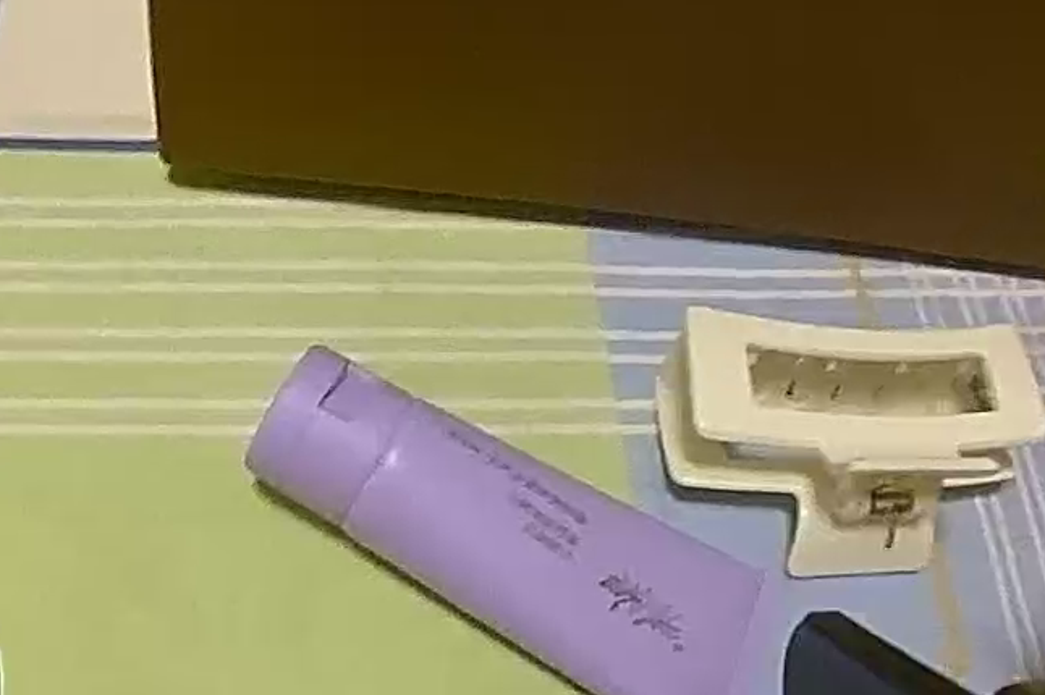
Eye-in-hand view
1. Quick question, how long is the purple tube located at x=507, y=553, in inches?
approx. 4.1 in
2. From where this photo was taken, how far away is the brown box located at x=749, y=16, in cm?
approx. 21.8 cm
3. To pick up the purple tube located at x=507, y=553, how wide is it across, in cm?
approx. 3.3 cm
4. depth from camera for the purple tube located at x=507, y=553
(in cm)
approx. 21.8 cm
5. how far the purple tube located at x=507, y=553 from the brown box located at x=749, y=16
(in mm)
approx. 111 mm
